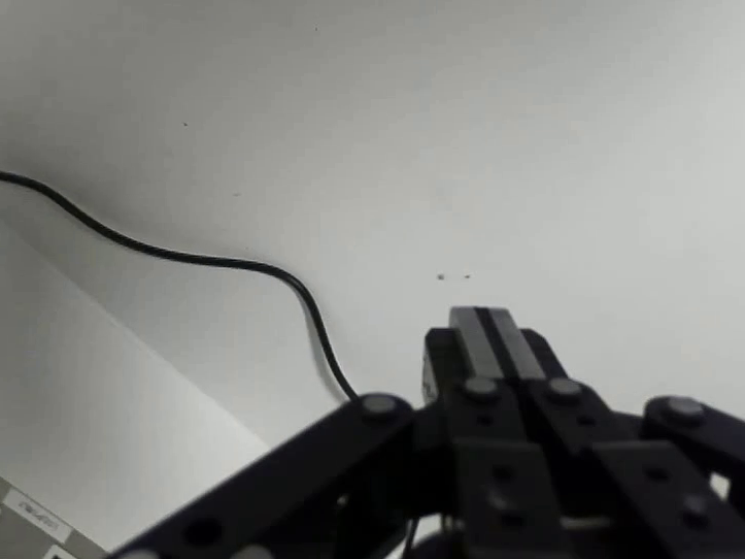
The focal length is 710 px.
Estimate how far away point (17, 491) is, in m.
0.478
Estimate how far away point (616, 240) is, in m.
0.460
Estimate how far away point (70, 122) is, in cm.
49.4
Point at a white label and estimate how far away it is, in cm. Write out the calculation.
Location: (35, 514)
Opposite edges: (7, 494), (68, 536)
Size in the image = √((68 - 7)² + (536 - 494)²) = 74 px
True size ≈ 5.1 cm
Distance = focal length · true size / size in the image = 710 · 5.1 / 74 = 48.9 cm
